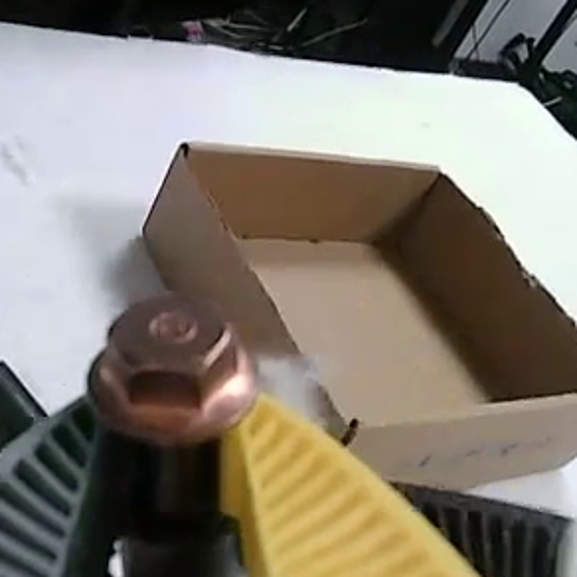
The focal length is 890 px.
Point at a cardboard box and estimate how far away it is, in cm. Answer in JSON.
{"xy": [461, 439], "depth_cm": 30.7}
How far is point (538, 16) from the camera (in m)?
3.033
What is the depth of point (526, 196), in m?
0.582
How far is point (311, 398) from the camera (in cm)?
28.6
